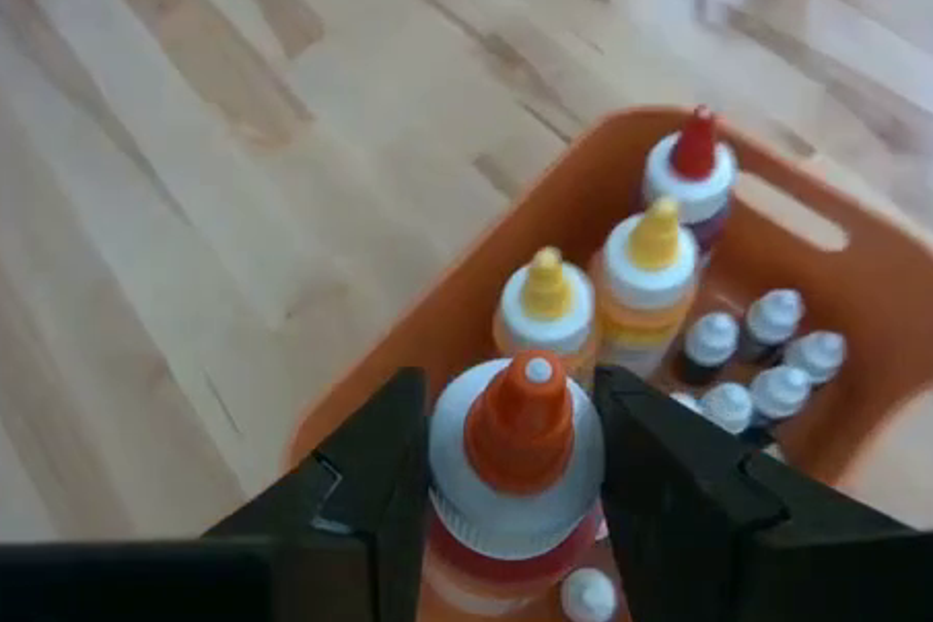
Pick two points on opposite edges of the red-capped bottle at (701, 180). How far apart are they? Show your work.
Actual size ≈ 3.1 cm
Edge pixels: (662, 139), (727, 207)
Size in the image = √((727 - 662)² + (207 - 139)²) = 94 px
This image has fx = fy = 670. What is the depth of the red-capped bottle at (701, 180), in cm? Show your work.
Distance from the camera = focal length · actual size / size in the image = 670 · 3.1 / 94 = 22.1 cm
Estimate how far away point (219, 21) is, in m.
0.412
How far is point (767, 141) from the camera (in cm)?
33.2
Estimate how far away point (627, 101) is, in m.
0.351
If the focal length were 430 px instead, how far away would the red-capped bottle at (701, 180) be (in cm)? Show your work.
Distance from the camera = focal length · actual size / size in the image = 430 · 3.1 / 94 = 14.2 cm
